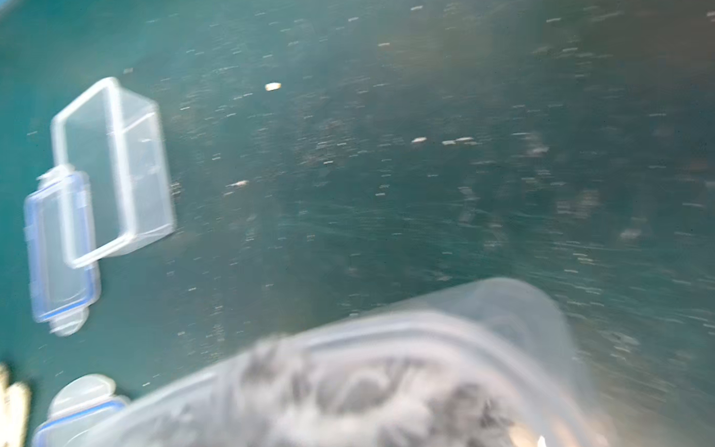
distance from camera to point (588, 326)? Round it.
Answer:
approx. 18 cm
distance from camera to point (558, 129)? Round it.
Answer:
approx. 19 cm
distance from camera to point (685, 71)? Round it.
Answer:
approx. 16 cm
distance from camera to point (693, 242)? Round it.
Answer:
approx. 17 cm
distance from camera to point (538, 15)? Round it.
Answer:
approx. 19 cm
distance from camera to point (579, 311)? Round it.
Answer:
approx. 18 cm
